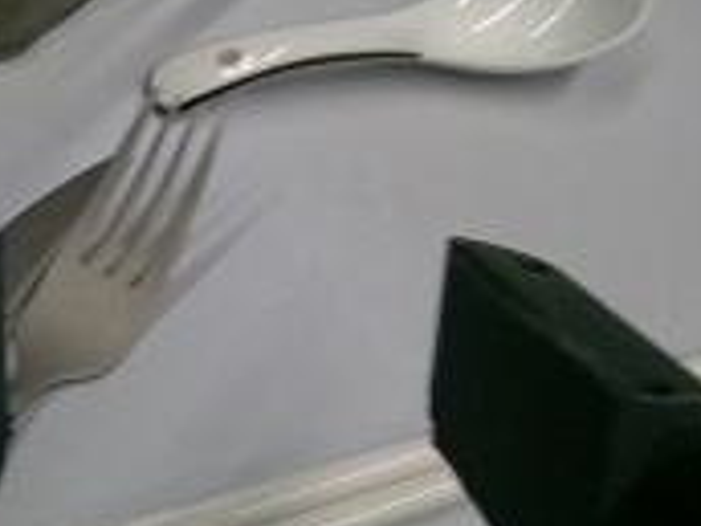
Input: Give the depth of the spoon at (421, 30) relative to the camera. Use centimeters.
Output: Approximately 24.2 centimeters.
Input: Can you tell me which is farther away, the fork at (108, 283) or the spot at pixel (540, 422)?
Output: The fork at (108, 283) is the farther one.
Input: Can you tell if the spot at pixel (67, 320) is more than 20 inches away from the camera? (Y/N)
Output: N.
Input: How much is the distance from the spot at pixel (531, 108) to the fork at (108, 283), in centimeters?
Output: Roughly 12.7 centimeters.
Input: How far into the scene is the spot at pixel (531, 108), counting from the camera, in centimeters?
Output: Its depth is about 24.9 centimeters.
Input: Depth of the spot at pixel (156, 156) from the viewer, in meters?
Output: Looks like 0.207 meters.
